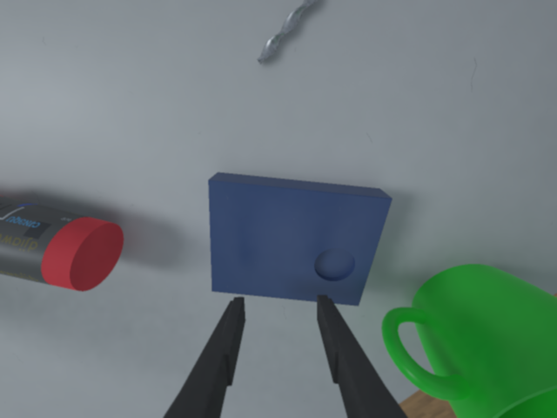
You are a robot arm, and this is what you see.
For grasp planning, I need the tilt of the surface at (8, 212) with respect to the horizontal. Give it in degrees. 76
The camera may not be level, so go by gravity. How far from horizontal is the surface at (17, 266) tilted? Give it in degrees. 1
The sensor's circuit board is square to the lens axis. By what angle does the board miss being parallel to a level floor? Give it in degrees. 23
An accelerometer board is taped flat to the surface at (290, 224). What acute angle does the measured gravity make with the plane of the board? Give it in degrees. 90
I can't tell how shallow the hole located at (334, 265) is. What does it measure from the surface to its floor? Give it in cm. 0.4
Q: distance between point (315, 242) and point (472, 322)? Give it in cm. 9.6
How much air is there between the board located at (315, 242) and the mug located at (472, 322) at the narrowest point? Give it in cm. 1.7
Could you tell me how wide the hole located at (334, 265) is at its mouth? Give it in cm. 2.6
